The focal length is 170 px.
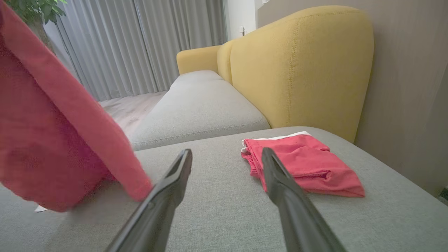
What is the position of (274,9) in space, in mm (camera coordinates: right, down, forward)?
(358, -937, 1210)

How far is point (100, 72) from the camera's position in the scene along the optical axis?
332.5cm

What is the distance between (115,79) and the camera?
134.02 inches

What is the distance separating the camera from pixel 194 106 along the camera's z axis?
793 millimetres

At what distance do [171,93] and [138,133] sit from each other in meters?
0.653

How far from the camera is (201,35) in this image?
3.293 metres

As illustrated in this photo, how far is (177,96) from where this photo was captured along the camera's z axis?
1052 mm

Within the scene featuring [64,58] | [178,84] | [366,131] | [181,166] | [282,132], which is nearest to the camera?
[181,166]

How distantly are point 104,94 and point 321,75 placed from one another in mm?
4142

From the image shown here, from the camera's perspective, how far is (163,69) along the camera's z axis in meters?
3.454

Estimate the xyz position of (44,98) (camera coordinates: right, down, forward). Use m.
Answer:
(-0.225, -0.052, 0.206)

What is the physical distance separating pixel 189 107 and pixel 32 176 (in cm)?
62.4

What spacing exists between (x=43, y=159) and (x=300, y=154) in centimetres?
37.2

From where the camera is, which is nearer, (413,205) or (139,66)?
(413,205)

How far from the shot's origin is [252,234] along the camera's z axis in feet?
0.695

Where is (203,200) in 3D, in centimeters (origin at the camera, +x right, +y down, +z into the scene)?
(-3.2, 9.3, 26.4)

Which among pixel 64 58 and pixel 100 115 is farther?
pixel 64 58

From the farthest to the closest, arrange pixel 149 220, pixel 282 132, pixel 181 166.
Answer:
pixel 282 132, pixel 181 166, pixel 149 220

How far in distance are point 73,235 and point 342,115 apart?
75.6 cm

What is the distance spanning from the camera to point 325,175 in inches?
9.59

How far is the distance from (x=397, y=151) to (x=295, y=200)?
2.252ft

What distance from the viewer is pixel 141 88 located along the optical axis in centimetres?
355.3

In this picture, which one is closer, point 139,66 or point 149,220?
point 149,220
